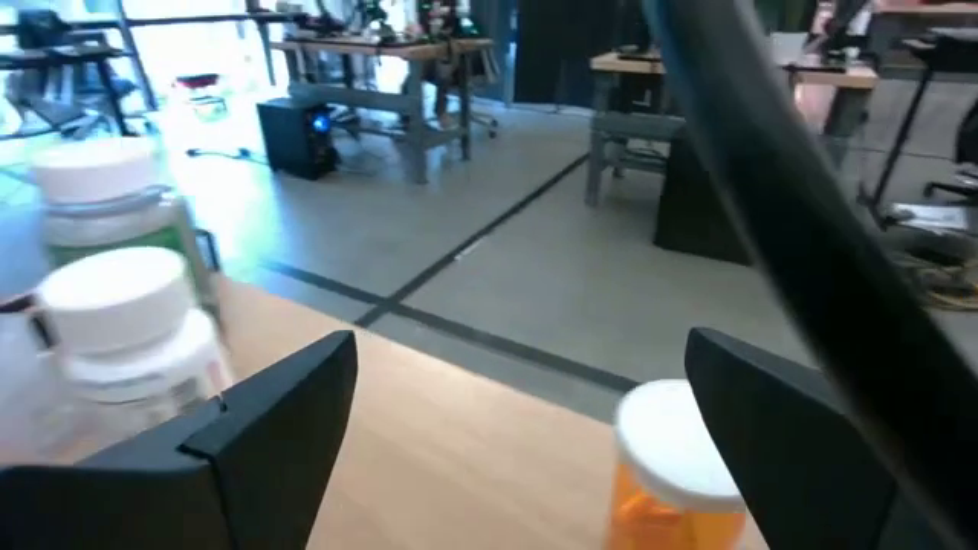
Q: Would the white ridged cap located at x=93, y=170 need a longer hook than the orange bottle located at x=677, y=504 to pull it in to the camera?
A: Yes.
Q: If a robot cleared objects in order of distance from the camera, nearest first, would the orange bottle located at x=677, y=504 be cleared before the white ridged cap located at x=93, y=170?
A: Yes.
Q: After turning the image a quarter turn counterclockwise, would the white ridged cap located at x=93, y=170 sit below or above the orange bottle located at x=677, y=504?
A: Below.
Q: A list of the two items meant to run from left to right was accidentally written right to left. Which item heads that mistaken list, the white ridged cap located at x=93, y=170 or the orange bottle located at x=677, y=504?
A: The orange bottle.
